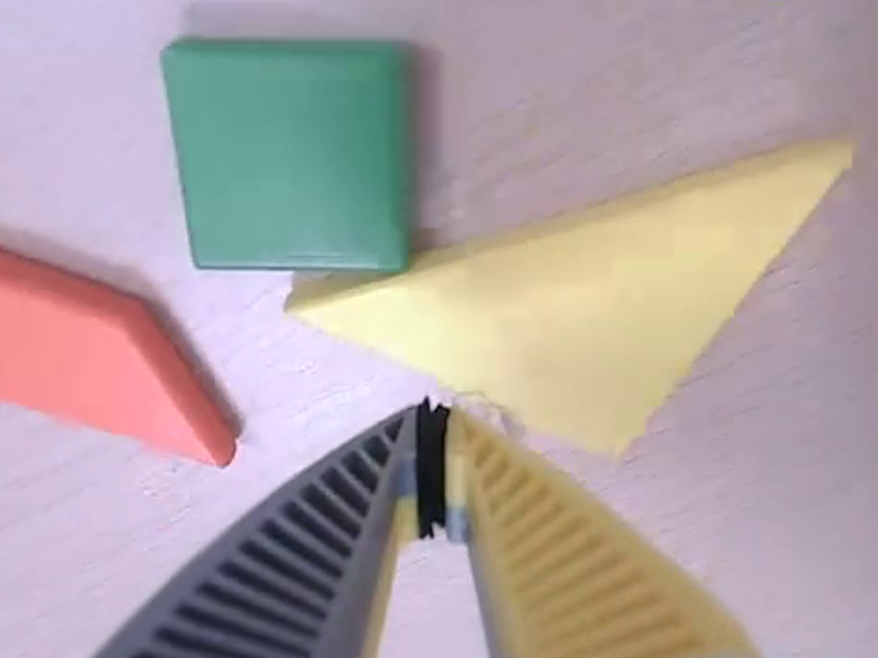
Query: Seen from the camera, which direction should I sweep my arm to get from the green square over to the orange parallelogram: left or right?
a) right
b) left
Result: b
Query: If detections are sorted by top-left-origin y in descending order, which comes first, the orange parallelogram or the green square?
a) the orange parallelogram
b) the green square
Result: a
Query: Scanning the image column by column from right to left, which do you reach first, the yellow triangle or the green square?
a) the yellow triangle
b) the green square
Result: a
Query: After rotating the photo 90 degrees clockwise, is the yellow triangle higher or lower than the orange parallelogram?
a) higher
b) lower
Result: b
